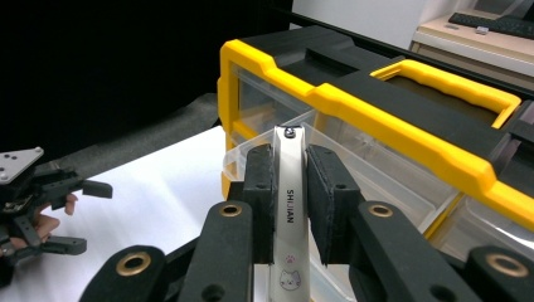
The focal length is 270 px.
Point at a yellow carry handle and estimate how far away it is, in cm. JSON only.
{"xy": [440, 81], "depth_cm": 26.8}
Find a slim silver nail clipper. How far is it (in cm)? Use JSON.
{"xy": [290, 208], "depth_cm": 8.2}
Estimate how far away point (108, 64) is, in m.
1.263
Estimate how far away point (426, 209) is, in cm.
17.8
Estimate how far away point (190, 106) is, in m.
1.842
